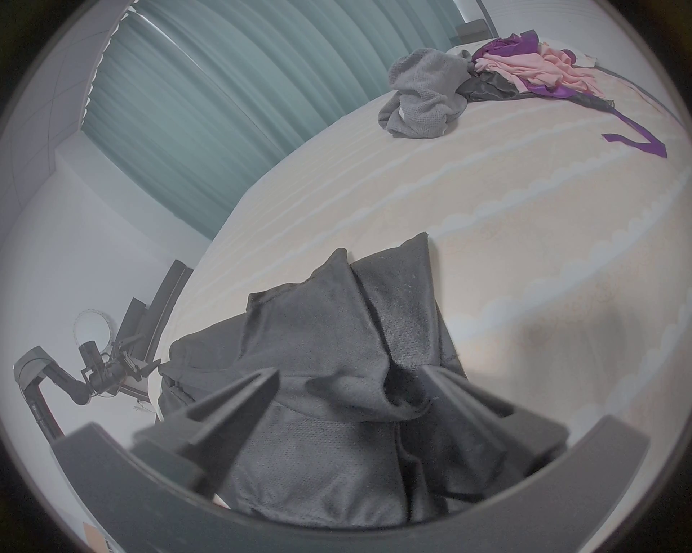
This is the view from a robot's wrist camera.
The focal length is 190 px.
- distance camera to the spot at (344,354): 4.8 inches
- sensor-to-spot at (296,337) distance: 6.1 inches
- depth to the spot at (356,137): 16.5 inches
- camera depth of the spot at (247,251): 15.3 inches
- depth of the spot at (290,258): 9.6 inches
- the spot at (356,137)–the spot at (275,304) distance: 18.5 inches
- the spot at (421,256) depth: 4.3 inches
